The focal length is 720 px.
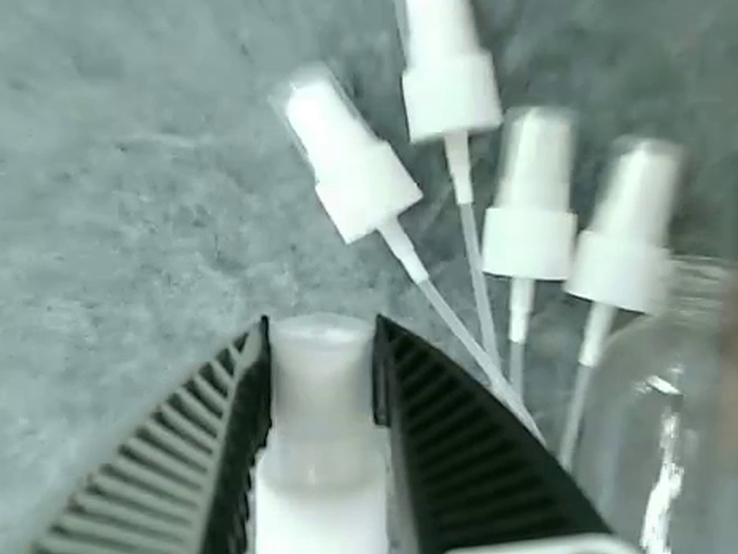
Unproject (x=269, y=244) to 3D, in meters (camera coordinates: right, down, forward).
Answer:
(-0.028, -0.009, 0.204)

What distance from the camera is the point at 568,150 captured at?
0.190 meters

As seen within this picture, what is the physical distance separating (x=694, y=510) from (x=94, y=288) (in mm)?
181

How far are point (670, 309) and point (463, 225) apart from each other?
0.061m

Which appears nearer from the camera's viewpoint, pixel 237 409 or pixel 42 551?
pixel 42 551

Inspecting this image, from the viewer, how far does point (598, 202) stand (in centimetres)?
19.9

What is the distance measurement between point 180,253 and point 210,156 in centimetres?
2.9

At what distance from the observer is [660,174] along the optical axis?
0.185 metres

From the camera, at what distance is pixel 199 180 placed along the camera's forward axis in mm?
204

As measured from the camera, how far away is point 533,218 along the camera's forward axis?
184 millimetres

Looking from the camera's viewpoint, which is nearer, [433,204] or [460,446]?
[460,446]

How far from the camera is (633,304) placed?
18.4cm

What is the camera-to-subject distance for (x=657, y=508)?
0.667 feet

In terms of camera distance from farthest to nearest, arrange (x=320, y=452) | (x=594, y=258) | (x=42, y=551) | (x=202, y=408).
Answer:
(x=594, y=258)
(x=320, y=452)
(x=202, y=408)
(x=42, y=551)

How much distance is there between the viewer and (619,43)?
0.650 feet

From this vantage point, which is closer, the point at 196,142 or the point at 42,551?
the point at 42,551

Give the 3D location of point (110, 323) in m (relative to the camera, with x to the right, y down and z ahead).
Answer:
(-0.075, 0.014, 0.207)

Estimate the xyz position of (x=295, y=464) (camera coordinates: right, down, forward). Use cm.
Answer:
(-1.4, 3.5, 13.7)

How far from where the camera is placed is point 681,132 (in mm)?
199

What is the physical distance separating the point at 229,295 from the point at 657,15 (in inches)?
5.61

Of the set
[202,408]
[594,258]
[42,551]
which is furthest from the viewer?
[594,258]

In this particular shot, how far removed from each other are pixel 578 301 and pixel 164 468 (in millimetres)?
138

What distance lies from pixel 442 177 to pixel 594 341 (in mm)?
62
